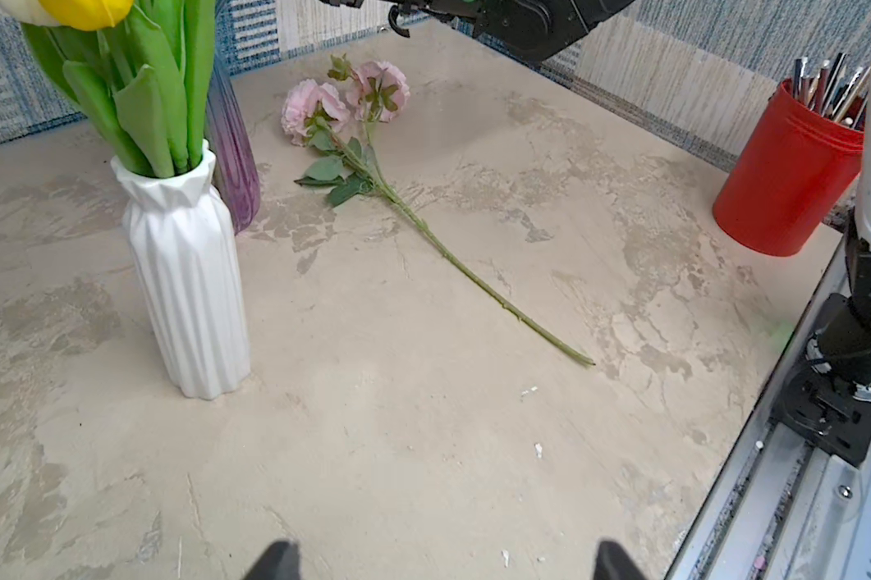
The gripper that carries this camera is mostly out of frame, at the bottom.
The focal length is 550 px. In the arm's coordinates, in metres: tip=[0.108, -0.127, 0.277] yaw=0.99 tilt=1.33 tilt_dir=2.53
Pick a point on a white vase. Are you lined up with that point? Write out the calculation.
White vase: at (177, 216)
Spot straight below the gripper: below the image
Error right in the image ~ -0.140 m
Error up in the image ~ 0.210 m
Image right, in the arm's axes = (cos(yaw), sin(yaw)) = (cos(0.99), sin(0.99)) = (0.549, 0.836)
Image up, in the arm's axes = (-sin(yaw), cos(yaw)) = (-0.836, 0.549)
Move = error right * image right + error up * image up = -0.140 * (0.549, 0.836) + 0.210 * (-0.836, 0.549) = (-0.252, -0.002) m
Target = tip + move = (0.108, -0.127) + (-0.252, -0.002) = (-0.144, -0.129) m
Distance to move = sqrt((-0.252)**2 + (-0.002)**2) = 0.252 m
Lined up (within 0.02 m)? 0.252 >= 0.02, so no
